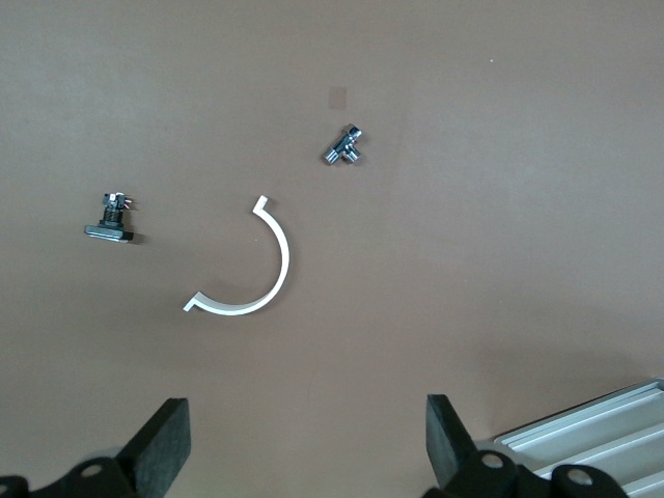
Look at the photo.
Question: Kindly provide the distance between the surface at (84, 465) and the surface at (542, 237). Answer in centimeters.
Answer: 60.8 cm.

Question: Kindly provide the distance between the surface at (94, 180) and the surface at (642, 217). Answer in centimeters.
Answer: 78.3 cm.

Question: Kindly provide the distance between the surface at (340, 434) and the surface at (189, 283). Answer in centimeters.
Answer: 32.4 cm.

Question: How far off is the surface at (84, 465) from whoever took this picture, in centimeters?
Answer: 10.4 cm.

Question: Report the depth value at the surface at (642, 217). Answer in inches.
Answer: 22.9 in.

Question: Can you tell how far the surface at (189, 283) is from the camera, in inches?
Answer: 22.7 in.

